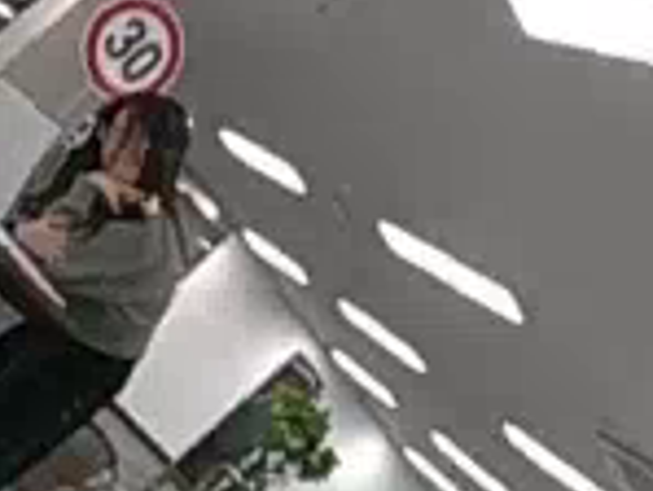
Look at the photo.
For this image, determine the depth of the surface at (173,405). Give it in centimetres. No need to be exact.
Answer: 750 centimetres
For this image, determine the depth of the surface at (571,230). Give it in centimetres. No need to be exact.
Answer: 424 centimetres
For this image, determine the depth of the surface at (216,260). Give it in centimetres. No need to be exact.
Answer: 777 centimetres
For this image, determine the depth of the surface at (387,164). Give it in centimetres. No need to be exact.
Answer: 512 centimetres
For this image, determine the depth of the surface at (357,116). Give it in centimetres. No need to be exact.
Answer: 500 centimetres
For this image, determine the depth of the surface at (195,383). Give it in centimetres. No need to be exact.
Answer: 759 centimetres
